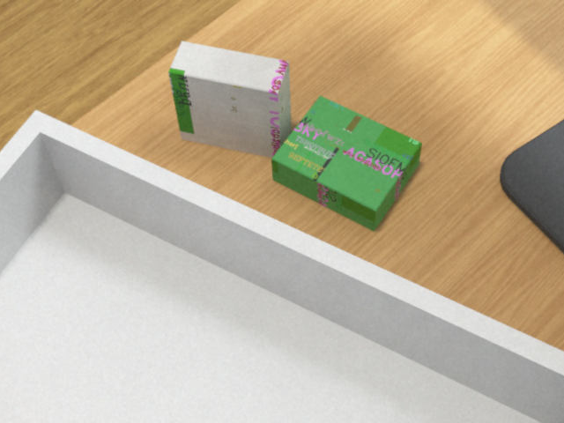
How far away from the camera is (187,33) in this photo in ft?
6.298

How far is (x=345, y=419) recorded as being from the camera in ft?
1.936

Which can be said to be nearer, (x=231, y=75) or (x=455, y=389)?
(x=455, y=389)

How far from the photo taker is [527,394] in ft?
1.853

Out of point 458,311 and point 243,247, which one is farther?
point 243,247

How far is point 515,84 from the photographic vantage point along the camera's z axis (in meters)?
0.729

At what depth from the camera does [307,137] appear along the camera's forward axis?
67.4cm

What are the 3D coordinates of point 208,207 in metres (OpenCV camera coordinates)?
(-0.045, -0.002, 0.589)

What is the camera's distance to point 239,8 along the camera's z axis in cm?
77.9

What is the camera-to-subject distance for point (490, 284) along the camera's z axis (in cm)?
64.0

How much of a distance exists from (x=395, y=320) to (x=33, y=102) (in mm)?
1400

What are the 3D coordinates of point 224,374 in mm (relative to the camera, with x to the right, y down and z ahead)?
(-37, 103, 608)

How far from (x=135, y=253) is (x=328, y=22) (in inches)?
9.92

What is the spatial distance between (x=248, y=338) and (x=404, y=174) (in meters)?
0.158

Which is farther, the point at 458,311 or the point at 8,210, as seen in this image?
the point at 8,210

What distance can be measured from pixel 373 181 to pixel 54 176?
8.65 inches

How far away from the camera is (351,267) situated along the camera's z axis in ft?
1.851
